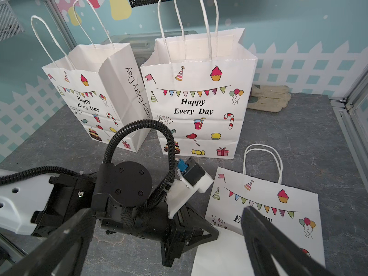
Looking through the camera, the spot at (301, 214) is about 14 in away.
A straight line from the spot at (233, 131) to the spot at (296, 115) would be 12 in long.
From the lens, the spot at (129, 142) is about 19 in away.
The offset in depth of the spot at (267, 66) relative to the spot at (207, 174) is 14 in.
The spot at (296, 115) lies at roughly 22 in from the camera.
